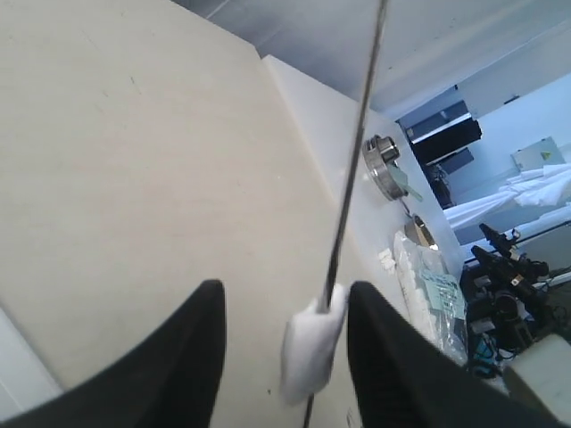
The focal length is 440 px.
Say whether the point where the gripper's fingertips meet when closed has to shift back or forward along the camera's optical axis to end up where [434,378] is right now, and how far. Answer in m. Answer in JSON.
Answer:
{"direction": "back", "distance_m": 0.046}

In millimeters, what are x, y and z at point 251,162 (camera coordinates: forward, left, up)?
(665, 51, 47)

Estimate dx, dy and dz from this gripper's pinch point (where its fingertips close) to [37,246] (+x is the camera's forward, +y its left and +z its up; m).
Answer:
(0.191, 0.175, -0.005)

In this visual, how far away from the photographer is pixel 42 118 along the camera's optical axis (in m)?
0.368

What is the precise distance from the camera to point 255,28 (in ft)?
3.449

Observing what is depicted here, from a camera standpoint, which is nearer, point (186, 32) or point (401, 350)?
point (401, 350)

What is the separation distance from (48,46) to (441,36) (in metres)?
1.474

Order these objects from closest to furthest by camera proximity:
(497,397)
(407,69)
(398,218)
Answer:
(497,397), (398,218), (407,69)

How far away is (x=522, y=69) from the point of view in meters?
3.724

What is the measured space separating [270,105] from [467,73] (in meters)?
1.646

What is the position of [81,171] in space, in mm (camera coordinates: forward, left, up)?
(377, 173, 19)

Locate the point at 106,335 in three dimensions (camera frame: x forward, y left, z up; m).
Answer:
(0.324, 0.130, -0.104)

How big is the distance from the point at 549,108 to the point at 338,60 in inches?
181.54

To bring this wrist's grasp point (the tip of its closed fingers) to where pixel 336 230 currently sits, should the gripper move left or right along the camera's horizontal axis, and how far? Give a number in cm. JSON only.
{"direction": "right", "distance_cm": 9.4}

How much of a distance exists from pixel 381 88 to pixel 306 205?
1.188 metres

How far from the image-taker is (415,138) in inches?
207.40

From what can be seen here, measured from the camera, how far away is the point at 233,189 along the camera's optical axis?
58.2 centimetres

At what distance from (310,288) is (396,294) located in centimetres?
36.0

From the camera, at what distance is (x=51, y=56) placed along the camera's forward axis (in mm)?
412

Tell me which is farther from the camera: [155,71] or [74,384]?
[155,71]

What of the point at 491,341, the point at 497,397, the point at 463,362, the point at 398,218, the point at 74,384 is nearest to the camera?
the point at 497,397

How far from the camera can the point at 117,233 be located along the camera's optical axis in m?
0.378

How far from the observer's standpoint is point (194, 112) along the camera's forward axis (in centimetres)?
59.2

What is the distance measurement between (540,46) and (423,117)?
171.3cm

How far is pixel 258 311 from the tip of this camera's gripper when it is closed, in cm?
39.1

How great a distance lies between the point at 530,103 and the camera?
5.055 metres

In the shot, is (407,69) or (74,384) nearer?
(74,384)
